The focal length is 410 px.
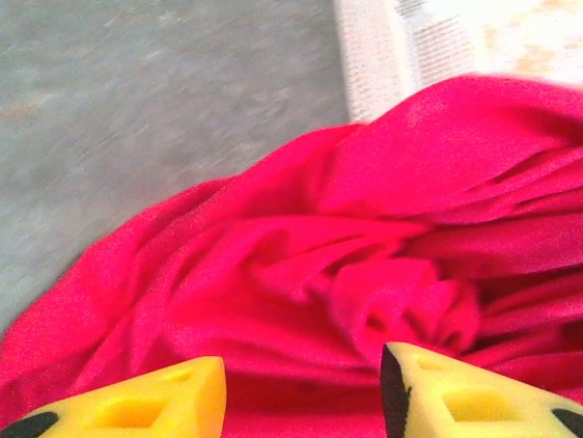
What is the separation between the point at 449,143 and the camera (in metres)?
0.17

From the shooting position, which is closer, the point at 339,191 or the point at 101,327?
the point at 339,191

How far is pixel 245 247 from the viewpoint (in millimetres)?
215

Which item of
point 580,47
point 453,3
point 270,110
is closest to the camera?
point 270,110

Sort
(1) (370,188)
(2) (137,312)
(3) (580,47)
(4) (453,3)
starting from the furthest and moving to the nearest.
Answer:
(4) (453,3), (3) (580,47), (2) (137,312), (1) (370,188)

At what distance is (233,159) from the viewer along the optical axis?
1.231 feet

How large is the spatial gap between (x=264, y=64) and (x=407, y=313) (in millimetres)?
334

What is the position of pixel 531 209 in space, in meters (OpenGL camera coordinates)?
(0.108, 0.004, -0.181)

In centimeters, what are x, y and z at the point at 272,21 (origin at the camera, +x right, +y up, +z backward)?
(-2.2, 22.3, -45.7)

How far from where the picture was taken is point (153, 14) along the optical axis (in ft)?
1.15

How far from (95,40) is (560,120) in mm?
314

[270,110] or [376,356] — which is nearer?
[376,356]

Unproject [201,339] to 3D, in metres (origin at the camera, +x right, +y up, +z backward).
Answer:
(-0.046, -0.062, -0.212)

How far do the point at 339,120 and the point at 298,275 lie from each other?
1.134 feet

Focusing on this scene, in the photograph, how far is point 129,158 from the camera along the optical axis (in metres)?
0.31

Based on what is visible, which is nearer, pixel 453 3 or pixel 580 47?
pixel 580 47

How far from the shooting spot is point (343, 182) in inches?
7.48

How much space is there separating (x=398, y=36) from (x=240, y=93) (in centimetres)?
18.3

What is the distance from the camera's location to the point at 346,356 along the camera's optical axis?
0.592ft

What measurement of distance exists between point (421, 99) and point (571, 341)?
0.413ft

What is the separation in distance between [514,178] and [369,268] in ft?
0.24

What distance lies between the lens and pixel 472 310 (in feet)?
0.62

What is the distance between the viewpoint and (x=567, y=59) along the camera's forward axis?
584mm
